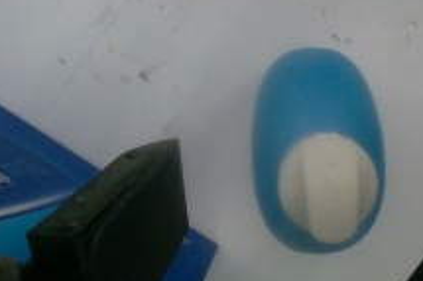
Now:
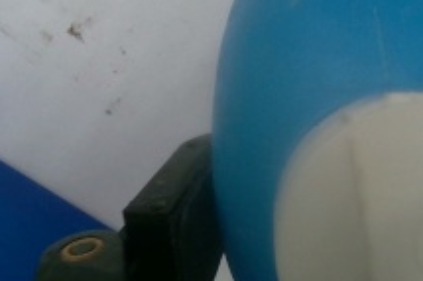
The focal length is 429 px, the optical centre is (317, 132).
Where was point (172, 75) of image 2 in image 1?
[210, 105]
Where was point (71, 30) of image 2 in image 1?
[141, 75]
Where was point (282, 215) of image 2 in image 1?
[281, 179]
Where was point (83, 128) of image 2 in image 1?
[149, 142]
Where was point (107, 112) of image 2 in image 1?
[165, 131]
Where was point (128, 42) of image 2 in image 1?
[180, 82]
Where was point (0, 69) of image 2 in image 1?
[94, 102]
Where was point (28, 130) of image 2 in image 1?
[111, 144]
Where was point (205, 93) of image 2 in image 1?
[233, 117]
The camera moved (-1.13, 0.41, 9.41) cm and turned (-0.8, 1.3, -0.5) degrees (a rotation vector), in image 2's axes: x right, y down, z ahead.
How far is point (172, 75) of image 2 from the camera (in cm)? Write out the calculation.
In image 1: (210, 105)
Lens distortion: small
With the camera's turn undone = (210, 105) rotated by (0.8, -1.3, 0.5) degrees = (200, 98)
Disparity in x = 200 - 172 = 28 px
Pixels from centre = 200 - 317 = -117 px
Depth = (focal length × move right - pixels from centre × move ahead) / disparity = (429 × (-1.13) - (-117) × 9.41) / 28 = (-484.77 - (-1100.97)) / 28 = 616.2 / 28 = 22.0 cm
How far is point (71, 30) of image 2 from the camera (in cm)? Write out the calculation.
In image 1: (141, 75)
Lens distortion: small
With the camera's turn undone = (141, 75) rotated by (0.8, -1.3, 0.5) degrees = (130, 67)
Disparity in x = 130 - 71 = 59 px
Pixels from centre = 130 - 317 = -187 px
Depth = (focal length × move right - pixels from centre × move ahead) / disparity = (429 × (-1.13) - (-187) × 9.41) / 59 = (-484.77 - (-1759.67)) / 59 = 1274.9 / 59 = 21.6 cm
